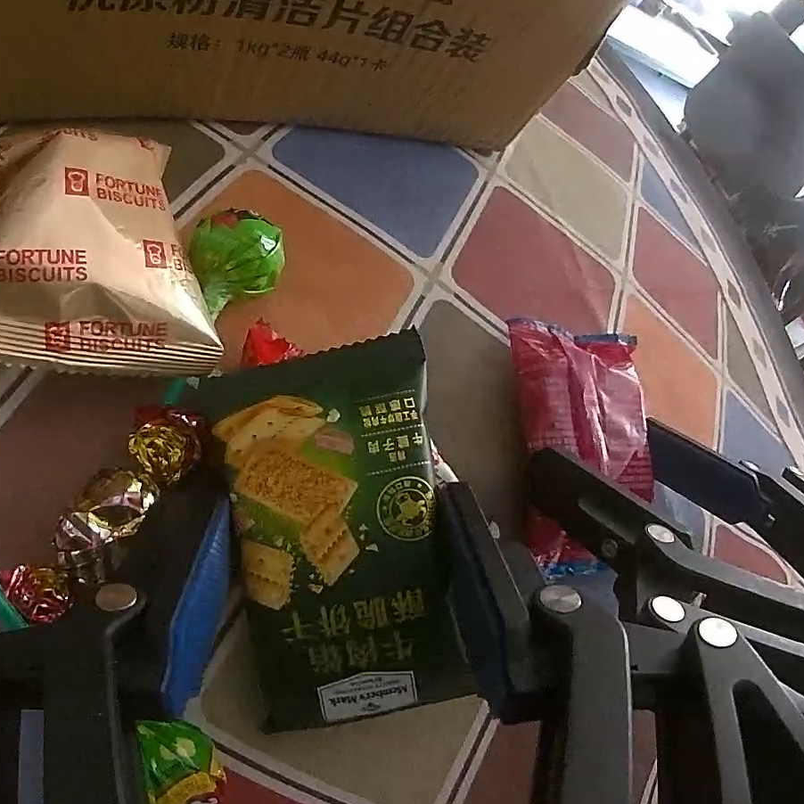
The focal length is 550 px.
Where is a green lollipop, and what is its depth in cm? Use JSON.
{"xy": [236, 250], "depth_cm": 13.4}
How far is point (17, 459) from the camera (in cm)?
11.4
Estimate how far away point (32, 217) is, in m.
0.098
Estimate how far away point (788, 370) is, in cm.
25.8
